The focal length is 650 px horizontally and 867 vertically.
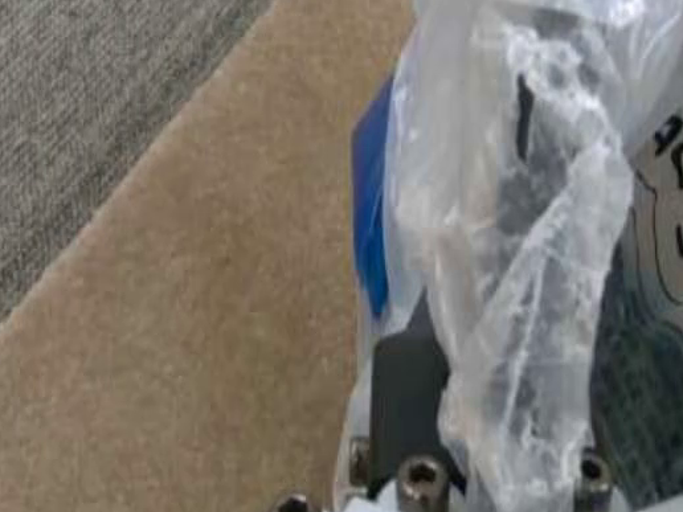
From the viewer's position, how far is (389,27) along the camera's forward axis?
50.6cm

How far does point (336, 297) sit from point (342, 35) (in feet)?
0.535

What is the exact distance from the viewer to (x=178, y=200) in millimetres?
430

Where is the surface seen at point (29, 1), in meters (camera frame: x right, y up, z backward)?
(-0.213, 0.130, -0.475)

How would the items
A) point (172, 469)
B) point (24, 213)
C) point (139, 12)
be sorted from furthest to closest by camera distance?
point (139, 12) → point (24, 213) → point (172, 469)

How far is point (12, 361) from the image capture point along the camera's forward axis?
379 mm

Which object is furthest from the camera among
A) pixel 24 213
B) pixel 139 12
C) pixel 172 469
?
pixel 139 12

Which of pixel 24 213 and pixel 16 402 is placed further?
pixel 24 213

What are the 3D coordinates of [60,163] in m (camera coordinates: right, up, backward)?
(-0.179, 0.044, -0.434)

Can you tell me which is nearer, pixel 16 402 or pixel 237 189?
pixel 16 402

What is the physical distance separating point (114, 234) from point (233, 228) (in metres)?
0.072

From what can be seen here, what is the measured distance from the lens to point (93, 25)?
47.6 cm

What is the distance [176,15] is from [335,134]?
13.4 centimetres

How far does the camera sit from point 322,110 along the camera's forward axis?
1.543 ft

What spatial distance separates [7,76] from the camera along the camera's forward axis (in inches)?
17.78

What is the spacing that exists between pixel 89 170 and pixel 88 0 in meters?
0.106

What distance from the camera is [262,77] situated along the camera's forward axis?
473 millimetres

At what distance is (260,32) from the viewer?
487 millimetres

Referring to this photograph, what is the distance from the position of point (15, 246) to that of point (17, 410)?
0.081m

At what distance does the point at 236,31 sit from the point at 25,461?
0.860 feet

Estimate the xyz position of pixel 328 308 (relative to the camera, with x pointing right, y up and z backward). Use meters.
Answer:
(-0.007, -0.026, -0.416)

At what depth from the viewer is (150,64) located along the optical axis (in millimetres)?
470

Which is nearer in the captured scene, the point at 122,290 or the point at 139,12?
the point at 122,290
